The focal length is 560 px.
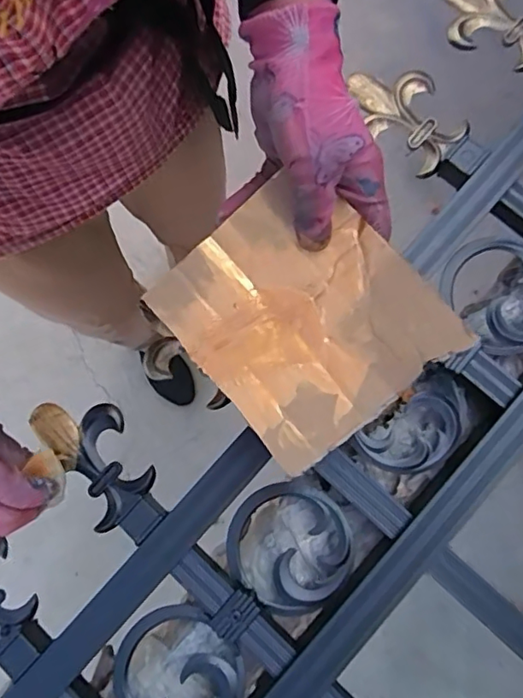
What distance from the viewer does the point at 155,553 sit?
1.436ft

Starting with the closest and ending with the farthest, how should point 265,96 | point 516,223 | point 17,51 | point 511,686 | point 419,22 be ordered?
point 17,51 → point 265,96 → point 516,223 → point 511,686 → point 419,22

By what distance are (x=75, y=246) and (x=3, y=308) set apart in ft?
2.343

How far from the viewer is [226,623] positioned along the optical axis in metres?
0.419

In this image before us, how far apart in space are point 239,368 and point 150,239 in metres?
0.946

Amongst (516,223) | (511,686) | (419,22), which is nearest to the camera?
(516,223)

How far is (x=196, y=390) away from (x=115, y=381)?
0.599 ft

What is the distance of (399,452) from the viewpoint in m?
0.470

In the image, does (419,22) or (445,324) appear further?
(419,22)

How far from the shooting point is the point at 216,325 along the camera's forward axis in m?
0.365

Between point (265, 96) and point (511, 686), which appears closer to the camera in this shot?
point (265, 96)

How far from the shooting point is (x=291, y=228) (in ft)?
1.147

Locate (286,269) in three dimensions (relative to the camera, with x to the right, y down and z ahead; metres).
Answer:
(0.016, -0.050, 0.355)

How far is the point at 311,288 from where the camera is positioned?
354 millimetres

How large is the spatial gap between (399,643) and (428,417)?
791 mm

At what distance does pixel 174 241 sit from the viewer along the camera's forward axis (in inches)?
31.63

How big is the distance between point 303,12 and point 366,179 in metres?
0.091

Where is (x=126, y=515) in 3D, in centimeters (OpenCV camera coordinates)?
(-10.6, 13.1, 44.0)

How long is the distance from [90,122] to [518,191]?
34.4 centimetres

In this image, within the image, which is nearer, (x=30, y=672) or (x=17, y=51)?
(x=17, y=51)

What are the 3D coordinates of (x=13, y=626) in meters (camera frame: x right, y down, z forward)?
(-0.195, 0.218, 0.439)

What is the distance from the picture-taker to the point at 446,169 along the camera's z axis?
48.2 centimetres

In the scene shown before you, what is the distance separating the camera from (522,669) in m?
1.047
